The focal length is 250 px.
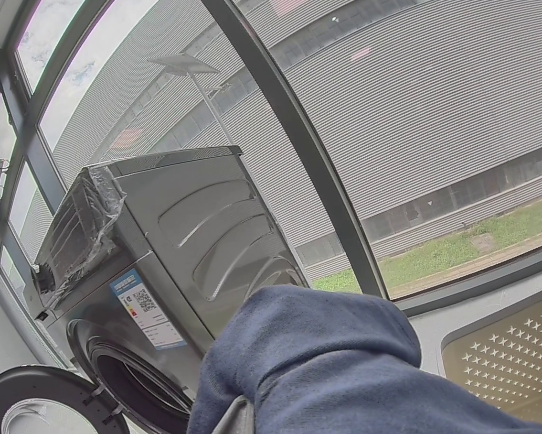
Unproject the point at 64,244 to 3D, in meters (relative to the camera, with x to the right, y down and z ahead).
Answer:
(-0.281, 0.025, 0.274)

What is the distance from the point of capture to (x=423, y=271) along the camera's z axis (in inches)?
35.76

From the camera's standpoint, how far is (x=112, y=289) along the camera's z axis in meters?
0.268

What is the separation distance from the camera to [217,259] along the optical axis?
13.98 inches

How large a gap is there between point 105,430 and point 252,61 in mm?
1161

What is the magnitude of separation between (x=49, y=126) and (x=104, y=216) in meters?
1.800

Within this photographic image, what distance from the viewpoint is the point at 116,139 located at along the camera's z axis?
1.152m

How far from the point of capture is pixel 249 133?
3.107 feet

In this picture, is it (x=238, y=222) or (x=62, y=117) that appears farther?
(x=62, y=117)

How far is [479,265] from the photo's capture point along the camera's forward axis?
2.699 ft

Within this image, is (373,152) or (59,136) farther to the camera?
(59,136)

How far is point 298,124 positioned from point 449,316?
0.869 meters

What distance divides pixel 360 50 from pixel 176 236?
0.887 meters

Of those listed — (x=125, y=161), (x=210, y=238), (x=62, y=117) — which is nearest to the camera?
(x=125, y=161)

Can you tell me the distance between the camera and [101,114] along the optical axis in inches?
44.77

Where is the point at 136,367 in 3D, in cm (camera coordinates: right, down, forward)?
(-23.1, 24.8, 33.5)

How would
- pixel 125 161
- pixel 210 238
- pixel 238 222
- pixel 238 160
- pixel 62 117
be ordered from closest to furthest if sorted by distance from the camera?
pixel 125 161 → pixel 210 238 → pixel 238 222 → pixel 238 160 → pixel 62 117

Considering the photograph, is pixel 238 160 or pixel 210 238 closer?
pixel 210 238

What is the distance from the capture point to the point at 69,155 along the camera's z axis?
51.28 inches

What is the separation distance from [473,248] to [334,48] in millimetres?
904

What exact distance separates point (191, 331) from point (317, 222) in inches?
29.91

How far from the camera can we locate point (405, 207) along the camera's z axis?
0.876 metres

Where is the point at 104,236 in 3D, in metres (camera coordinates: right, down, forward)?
(-0.175, 0.015, 0.231)
